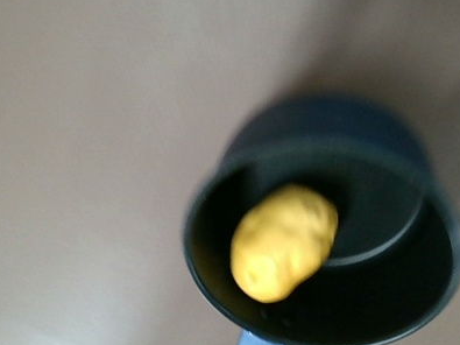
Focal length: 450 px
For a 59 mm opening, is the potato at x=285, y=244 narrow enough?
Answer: Nope
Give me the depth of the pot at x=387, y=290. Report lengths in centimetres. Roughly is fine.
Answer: Approximately 34 cm
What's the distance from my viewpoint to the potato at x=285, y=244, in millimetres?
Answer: Approximately 305 mm
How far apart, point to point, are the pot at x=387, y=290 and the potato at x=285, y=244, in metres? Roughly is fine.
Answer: Approximately 0.09 m
